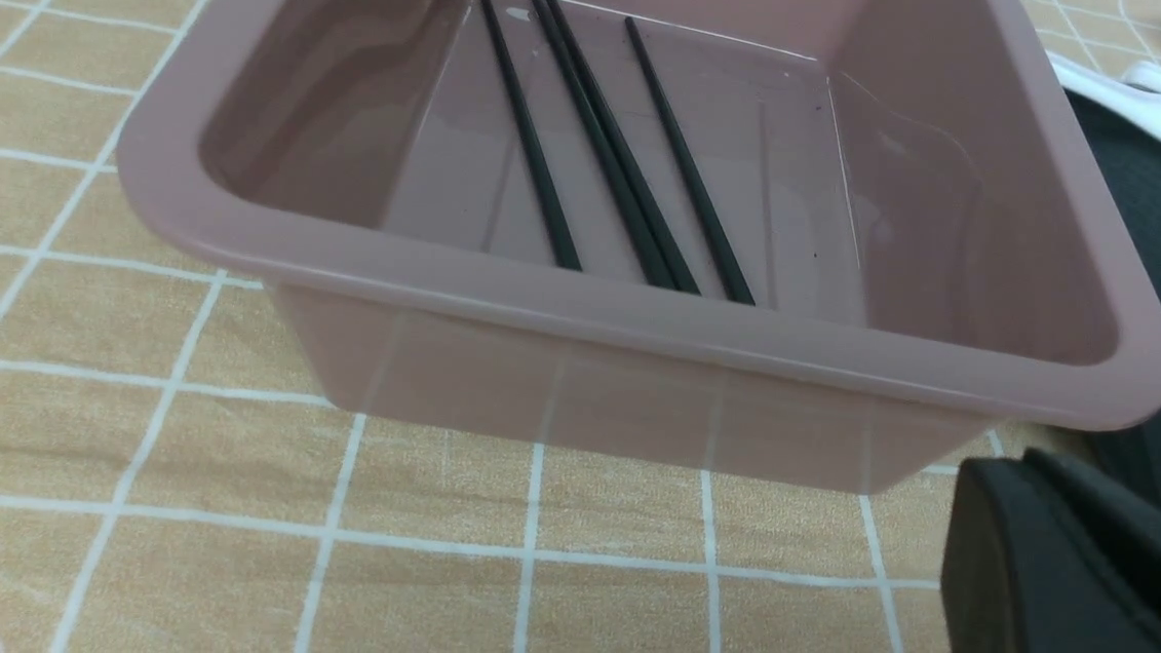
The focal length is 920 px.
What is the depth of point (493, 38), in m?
0.399
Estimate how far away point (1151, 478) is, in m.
0.300
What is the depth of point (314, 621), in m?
0.215
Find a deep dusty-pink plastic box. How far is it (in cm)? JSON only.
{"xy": [658, 345], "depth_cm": 18.3}
